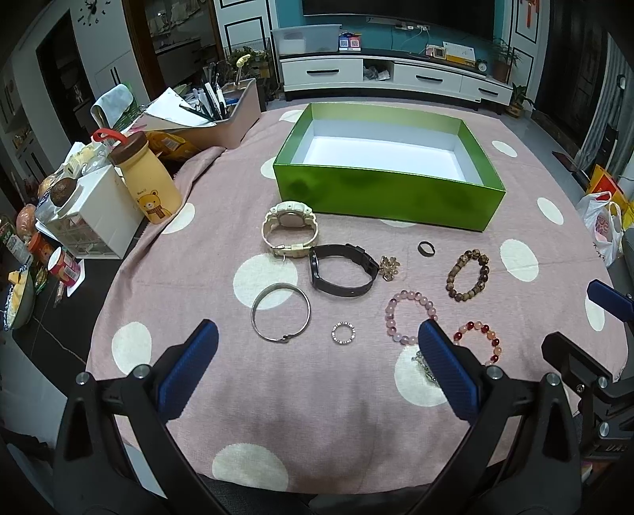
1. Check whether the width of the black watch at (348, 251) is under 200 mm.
yes
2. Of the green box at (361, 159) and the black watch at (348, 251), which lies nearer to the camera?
black watch
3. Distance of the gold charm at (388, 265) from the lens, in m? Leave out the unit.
0.246
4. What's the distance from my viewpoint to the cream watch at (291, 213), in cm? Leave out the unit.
27.2
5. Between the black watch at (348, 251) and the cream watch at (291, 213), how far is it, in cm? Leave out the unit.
7.6
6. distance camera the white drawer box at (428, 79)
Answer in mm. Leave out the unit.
1418
